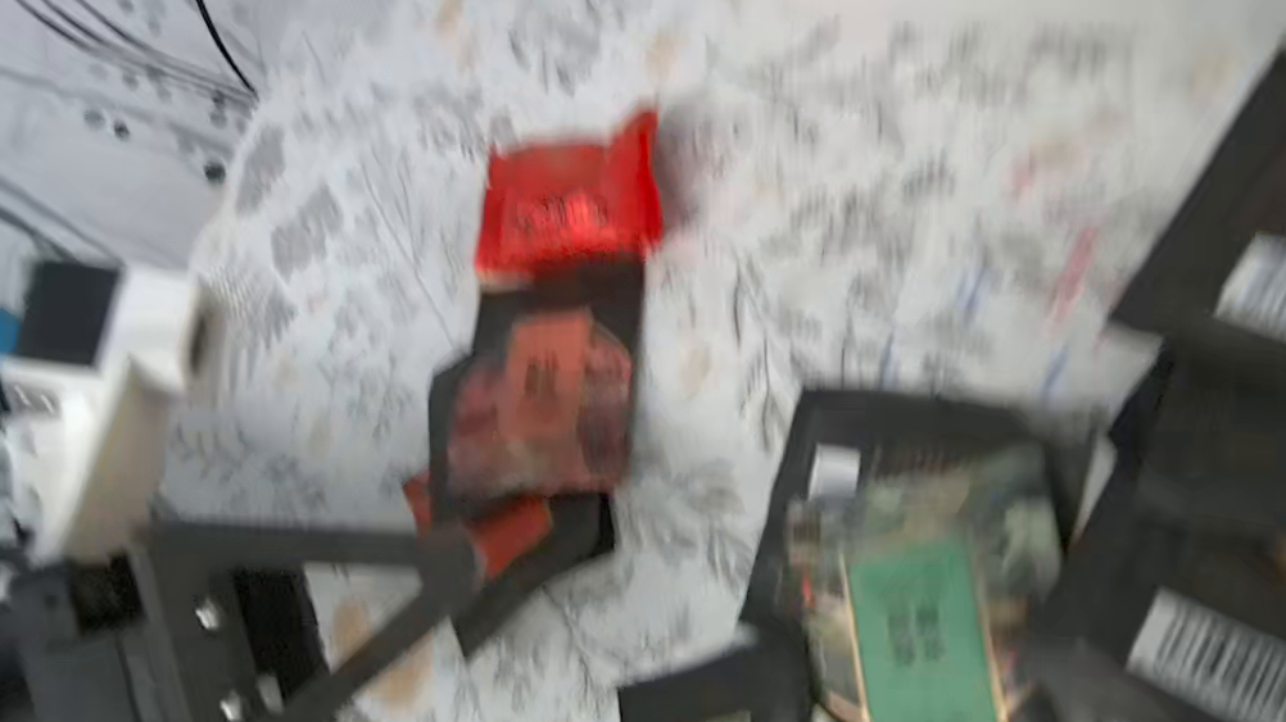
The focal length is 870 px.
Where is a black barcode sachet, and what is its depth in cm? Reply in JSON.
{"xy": [1263, 685], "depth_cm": 19.0}
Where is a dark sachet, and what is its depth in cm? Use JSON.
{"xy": [535, 402], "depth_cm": 33.9}
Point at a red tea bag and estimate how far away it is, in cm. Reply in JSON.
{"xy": [570, 204], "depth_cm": 34.1}
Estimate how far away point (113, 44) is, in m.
0.601
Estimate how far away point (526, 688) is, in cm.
32.9
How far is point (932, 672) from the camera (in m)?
0.234
